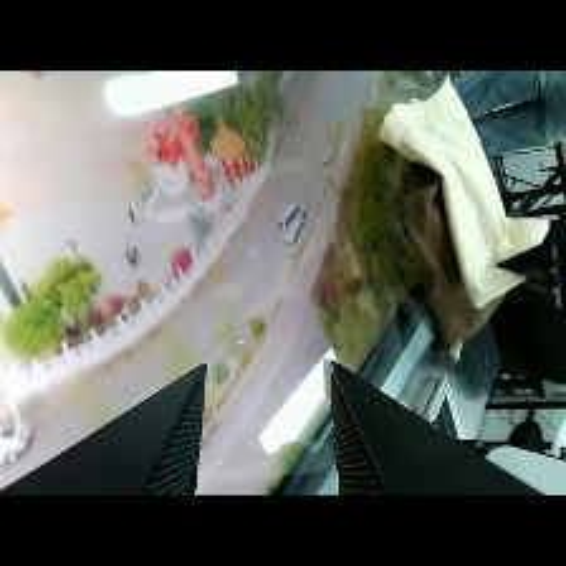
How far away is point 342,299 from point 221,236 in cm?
22.8

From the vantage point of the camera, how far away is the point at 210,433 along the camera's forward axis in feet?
1.686

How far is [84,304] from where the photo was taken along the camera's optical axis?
0.420 meters

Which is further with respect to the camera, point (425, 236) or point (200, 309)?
point (425, 236)

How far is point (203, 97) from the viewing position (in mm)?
548

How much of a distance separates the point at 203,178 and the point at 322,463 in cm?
33.0

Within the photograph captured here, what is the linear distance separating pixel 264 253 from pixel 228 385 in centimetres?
14.0

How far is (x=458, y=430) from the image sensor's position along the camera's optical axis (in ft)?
3.165

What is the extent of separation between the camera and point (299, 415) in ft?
2.058

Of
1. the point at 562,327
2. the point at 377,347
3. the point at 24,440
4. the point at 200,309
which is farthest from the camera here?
the point at 562,327

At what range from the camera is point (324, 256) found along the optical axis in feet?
2.299

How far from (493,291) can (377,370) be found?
0.675 ft

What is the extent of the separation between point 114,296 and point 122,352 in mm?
41

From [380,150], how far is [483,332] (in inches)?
19.81

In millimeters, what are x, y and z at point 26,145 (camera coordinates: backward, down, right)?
(-395, -96, -154)

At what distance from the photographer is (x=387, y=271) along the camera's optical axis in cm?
84.2

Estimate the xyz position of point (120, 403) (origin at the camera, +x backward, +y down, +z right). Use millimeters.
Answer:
(-437, 79, -103)

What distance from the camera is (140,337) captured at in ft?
1.506

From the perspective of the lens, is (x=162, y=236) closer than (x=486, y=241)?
Yes

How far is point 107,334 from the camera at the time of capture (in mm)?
433

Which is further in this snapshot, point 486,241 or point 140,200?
point 486,241

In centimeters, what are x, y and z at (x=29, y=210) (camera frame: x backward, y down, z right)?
(-39.1, -5.3, -15.1)

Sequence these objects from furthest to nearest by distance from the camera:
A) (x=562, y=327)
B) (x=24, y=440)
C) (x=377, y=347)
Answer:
(x=562, y=327), (x=377, y=347), (x=24, y=440)
